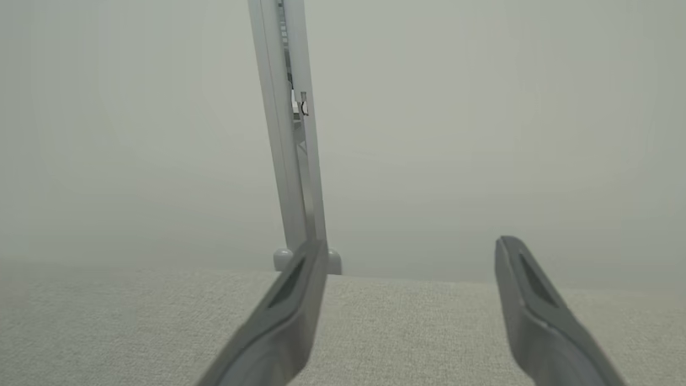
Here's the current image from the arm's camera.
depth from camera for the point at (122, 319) 35.9 cm
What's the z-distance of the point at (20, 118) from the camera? 77.3 cm
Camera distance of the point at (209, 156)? 70.4 cm
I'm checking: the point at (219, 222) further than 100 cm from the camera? no
